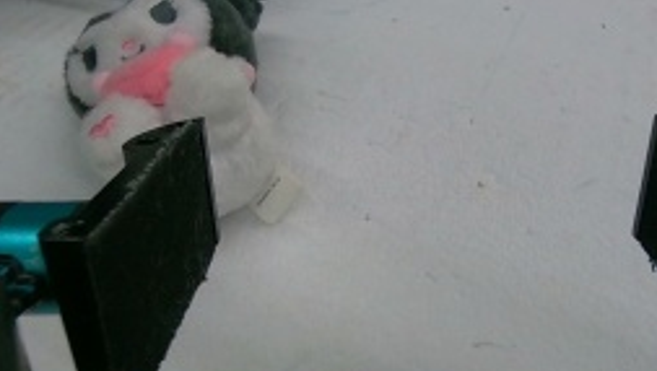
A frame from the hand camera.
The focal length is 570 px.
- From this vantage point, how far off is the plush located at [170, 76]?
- 6.4 in
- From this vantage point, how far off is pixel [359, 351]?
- 6.1 in
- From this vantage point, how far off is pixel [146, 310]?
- 3.2 in
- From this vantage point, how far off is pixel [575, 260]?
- 6.6 in
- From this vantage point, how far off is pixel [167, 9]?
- 7.7 in
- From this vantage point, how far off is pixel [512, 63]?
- 9.6 in
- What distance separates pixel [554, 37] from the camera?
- 10.1 in
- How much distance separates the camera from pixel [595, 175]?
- 7.5 in
